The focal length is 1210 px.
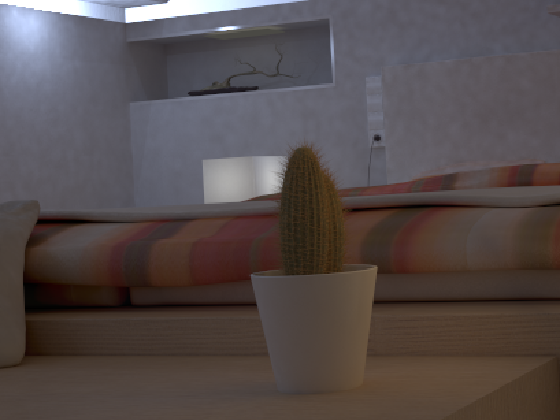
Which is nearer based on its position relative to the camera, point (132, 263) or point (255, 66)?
point (132, 263)

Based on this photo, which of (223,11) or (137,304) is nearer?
(137,304)

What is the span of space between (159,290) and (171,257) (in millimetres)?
93

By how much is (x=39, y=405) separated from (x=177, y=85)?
4406 millimetres

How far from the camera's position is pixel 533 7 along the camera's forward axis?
456cm

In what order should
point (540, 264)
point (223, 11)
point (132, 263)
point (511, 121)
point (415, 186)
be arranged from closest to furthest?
point (540, 264) < point (132, 263) < point (415, 186) < point (511, 121) < point (223, 11)

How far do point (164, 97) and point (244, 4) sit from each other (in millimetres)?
750

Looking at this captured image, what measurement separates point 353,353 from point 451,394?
0.13 meters

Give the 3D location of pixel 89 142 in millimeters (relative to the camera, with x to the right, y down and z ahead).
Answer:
(-795, -286, 5261)

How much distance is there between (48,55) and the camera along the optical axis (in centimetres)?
505

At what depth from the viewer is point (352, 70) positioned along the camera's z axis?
496cm

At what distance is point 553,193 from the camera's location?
170cm

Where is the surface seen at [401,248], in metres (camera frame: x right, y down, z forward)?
(0.17, 0.05, 1.68)

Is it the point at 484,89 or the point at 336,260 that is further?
the point at 484,89

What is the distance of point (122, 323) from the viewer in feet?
5.91

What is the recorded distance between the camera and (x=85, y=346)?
6.02 feet

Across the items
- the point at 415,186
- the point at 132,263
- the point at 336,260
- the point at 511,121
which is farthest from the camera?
the point at 511,121

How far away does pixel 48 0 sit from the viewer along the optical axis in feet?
16.6

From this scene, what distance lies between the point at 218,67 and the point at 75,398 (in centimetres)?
427

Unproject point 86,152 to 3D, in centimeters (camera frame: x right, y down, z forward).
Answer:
(-80, -25, 524)

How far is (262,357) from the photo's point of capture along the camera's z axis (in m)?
1.67

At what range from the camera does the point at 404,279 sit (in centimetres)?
172

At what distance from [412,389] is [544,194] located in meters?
0.49
